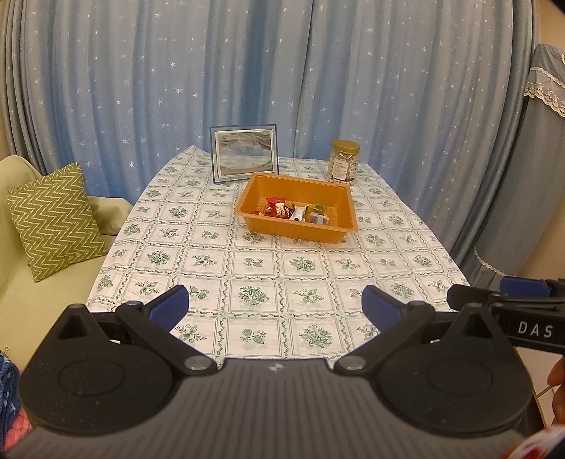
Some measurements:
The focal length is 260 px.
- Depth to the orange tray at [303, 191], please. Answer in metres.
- 0.723m
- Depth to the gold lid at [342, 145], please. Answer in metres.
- 0.812m
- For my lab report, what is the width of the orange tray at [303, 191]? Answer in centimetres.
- 27.3cm
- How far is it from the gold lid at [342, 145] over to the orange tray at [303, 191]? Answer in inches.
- 9.2in
